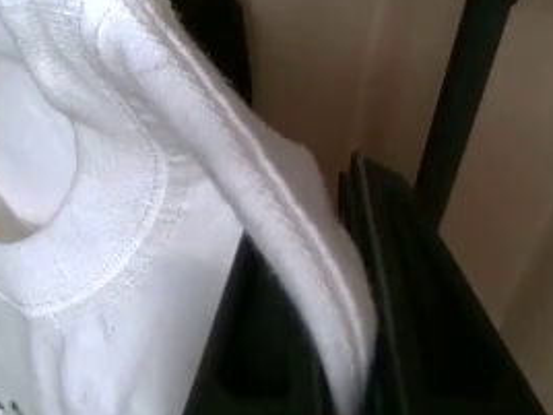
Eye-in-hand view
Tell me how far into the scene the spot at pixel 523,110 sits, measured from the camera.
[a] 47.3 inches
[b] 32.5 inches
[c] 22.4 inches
c
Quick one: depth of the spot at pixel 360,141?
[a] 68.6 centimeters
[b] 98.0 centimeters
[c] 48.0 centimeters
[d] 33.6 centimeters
a
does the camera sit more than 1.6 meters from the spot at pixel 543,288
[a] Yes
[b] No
b
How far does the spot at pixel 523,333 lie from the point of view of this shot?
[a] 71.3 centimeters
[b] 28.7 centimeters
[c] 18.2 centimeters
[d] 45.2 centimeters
a
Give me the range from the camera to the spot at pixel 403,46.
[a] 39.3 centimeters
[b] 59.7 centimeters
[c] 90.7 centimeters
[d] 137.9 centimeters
b
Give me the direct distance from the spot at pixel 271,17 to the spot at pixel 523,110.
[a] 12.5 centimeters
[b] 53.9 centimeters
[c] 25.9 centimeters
c
